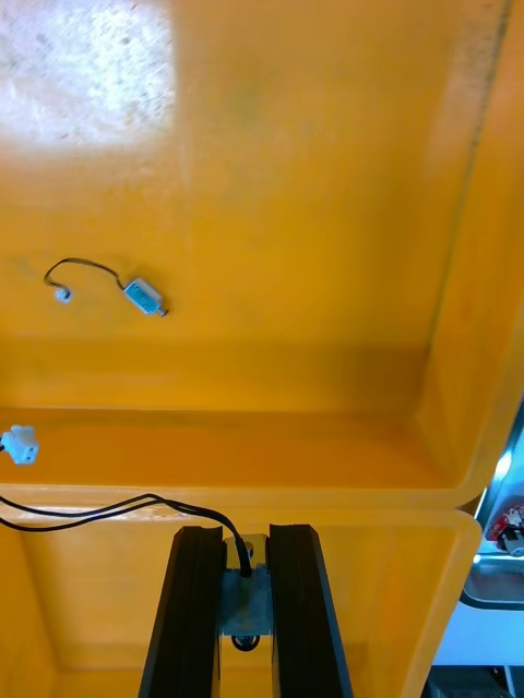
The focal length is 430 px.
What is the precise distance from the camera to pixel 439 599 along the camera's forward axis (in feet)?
0.92

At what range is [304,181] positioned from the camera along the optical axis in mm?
231

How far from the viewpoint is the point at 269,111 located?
0.22 m

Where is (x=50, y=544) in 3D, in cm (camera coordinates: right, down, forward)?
(-16.3, 16.7, 34.4)

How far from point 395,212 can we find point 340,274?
0.05 m

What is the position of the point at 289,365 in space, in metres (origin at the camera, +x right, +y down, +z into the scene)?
(0.025, 0.018, 0.279)

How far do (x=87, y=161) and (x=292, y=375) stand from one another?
0.17 m

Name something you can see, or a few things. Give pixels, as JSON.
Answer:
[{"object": "thin black cable", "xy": [108, 508]}]

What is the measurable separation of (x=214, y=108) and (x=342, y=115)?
0.07m

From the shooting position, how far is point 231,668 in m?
0.42

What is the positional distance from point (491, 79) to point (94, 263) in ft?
0.75

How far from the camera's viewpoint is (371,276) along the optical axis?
0.25 metres

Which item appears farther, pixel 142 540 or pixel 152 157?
pixel 142 540

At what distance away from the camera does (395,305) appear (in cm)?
26.2

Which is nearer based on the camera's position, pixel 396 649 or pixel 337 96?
pixel 337 96

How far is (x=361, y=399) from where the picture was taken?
0.29 m

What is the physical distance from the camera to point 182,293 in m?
0.26
